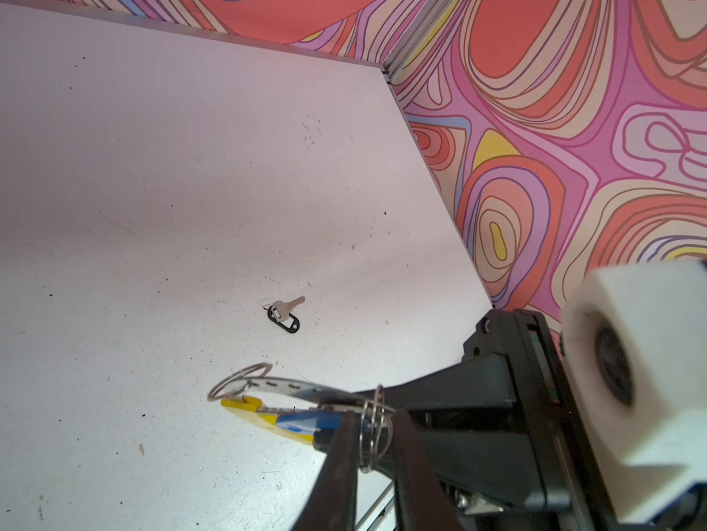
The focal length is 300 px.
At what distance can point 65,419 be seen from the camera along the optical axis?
0.294 metres

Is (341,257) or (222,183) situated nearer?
(222,183)

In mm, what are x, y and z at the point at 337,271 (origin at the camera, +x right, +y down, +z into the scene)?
(-23, 9, 496)

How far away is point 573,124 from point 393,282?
450 millimetres

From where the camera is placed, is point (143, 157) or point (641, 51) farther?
point (641, 51)

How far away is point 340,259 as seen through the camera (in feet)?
1.656

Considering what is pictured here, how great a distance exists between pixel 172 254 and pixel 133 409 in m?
0.160

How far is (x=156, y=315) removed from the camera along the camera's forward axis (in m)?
0.352

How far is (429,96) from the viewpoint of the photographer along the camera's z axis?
0.749 meters

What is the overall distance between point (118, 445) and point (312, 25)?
69.6cm

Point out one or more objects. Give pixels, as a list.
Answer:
- yellow sleeve (256,418)

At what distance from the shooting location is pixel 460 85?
0.683 metres

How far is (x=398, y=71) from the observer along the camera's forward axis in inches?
31.13

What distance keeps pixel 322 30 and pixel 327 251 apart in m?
0.458

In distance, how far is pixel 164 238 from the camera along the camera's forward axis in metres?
0.379

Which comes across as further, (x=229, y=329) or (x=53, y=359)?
(x=229, y=329)

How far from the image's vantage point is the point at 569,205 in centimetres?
57.9

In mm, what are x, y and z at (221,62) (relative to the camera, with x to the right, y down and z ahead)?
(-214, -313, 502)
